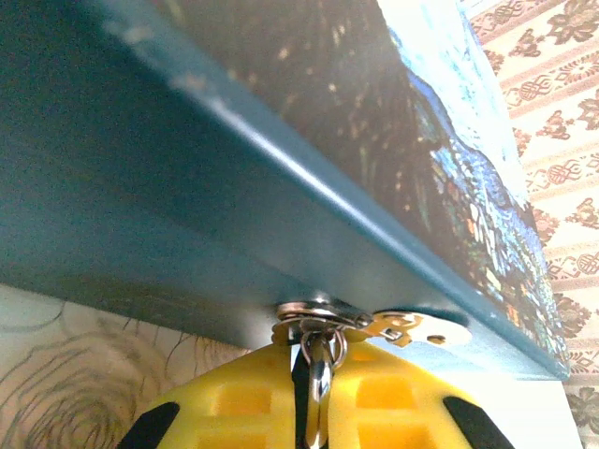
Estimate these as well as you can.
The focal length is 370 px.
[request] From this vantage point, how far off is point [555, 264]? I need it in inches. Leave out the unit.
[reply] 22.0
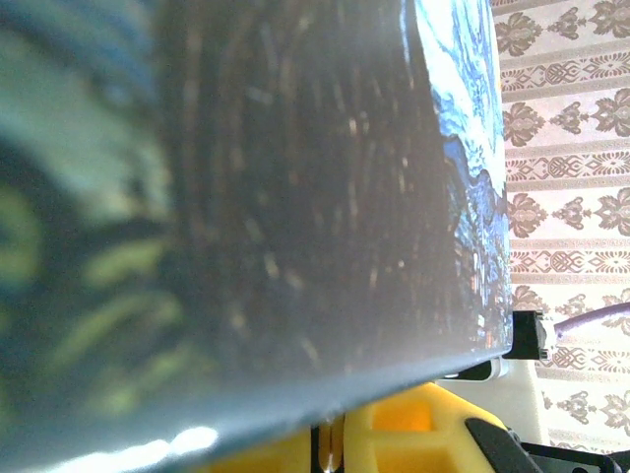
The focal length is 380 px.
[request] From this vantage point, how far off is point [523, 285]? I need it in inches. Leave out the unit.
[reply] 22.9
